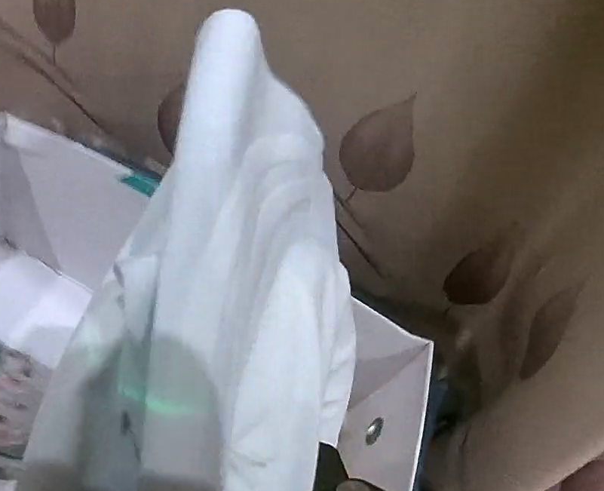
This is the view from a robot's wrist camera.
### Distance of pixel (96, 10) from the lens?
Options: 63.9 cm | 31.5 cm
31.5 cm

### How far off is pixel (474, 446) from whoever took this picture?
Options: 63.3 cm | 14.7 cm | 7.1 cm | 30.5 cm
30.5 cm

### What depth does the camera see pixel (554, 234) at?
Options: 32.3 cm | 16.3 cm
32.3 cm

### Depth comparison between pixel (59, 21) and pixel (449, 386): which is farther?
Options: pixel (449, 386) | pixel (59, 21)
pixel (449, 386)

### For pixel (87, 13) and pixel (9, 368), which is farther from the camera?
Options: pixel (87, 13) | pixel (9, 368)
pixel (87, 13)

